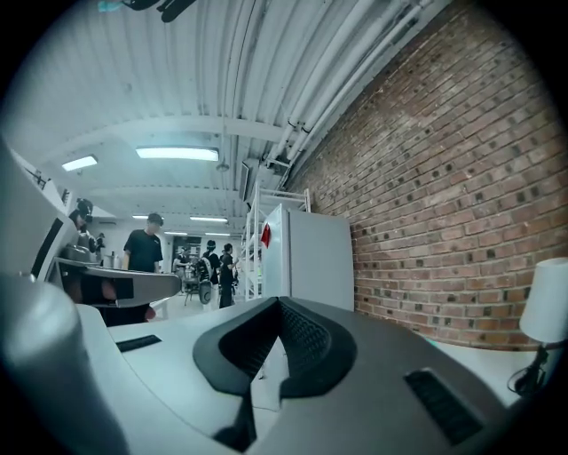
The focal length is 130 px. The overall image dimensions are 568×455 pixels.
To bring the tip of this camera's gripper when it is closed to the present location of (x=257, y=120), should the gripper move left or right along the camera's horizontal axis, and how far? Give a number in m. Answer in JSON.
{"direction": "left", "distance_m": 0.312}

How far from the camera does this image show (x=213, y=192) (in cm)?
295.0

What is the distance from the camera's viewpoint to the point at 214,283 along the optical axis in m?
2.280

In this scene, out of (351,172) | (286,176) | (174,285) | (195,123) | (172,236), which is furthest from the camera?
(172,236)

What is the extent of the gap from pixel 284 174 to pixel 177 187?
8.757ft

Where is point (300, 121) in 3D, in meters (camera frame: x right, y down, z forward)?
(0.191, -1.145, 1.201)

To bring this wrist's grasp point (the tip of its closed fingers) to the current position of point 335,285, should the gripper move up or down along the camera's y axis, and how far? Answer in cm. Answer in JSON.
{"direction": "down", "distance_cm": 30.0}

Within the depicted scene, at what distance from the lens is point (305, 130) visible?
1.199m

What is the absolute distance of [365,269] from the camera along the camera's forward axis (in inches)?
32.37

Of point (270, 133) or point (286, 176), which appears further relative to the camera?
point (286, 176)

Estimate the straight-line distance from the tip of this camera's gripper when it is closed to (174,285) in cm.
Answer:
11.8

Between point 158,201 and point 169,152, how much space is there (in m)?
2.752

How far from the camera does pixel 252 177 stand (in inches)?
87.28

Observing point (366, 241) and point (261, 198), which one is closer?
point (366, 241)

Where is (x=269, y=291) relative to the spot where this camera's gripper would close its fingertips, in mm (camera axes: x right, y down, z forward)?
(-80, 364, 727)

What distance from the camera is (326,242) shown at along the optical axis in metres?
0.804

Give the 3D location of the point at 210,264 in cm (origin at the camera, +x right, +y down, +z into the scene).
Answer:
(-135.0, 67.3, 230.8)

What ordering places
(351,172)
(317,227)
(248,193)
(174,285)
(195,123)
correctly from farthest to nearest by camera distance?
1. (248,193)
2. (195,123)
3. (351,172)
4. (317,227)
5. (174,285)

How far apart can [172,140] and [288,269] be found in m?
2.452

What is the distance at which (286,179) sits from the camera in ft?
6.961

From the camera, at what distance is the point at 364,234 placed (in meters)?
0.859

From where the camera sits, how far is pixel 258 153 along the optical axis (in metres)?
2.001

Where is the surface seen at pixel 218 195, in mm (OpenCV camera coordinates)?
(-1536, -788, 3008)

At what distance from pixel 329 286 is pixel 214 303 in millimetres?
2371

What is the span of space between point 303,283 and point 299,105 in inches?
56.56

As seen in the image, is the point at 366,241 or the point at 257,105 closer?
the point at 366,241

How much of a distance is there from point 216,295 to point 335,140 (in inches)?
118.88
